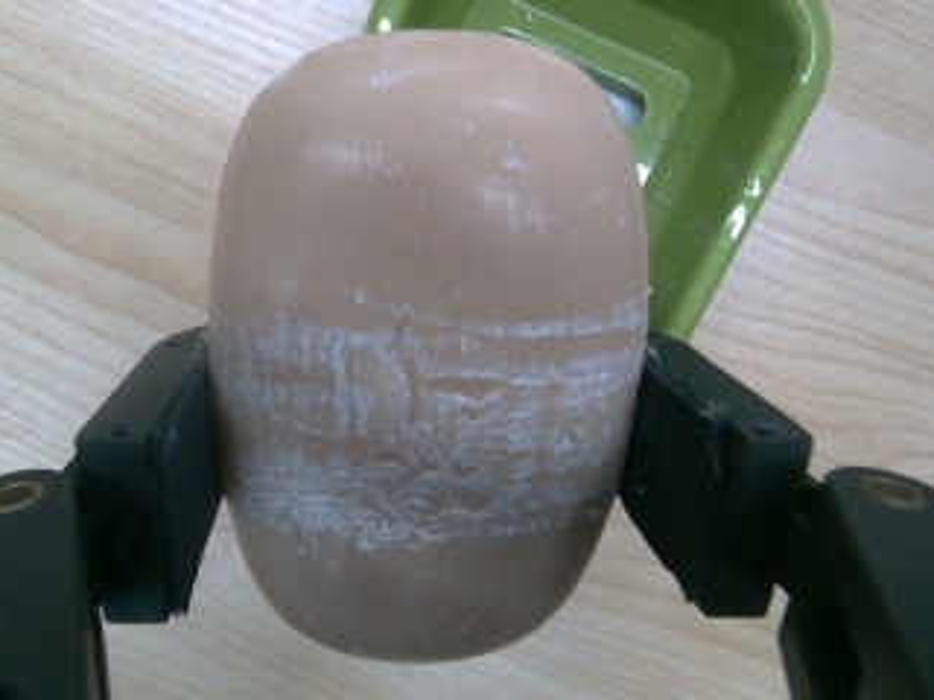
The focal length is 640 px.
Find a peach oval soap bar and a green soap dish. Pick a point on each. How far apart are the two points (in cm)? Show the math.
Peach oval soap bar: pixel (427, 293), depth ~ 6.7 cm
Green soap dish: pixel (707, 68), depth ~ 14.7 cm
Offset across the image ~ 9.3 cm
Depth offset = 14.7 - 6.7 = 8.0 cm
Total distance = sqrt(offset across the image**2 + depth offset**2) = sqrt(9.3**2 + 8.0**2) = 12.3 cm
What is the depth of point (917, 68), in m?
0.16
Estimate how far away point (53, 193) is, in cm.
17.6
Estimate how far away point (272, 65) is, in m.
0.17
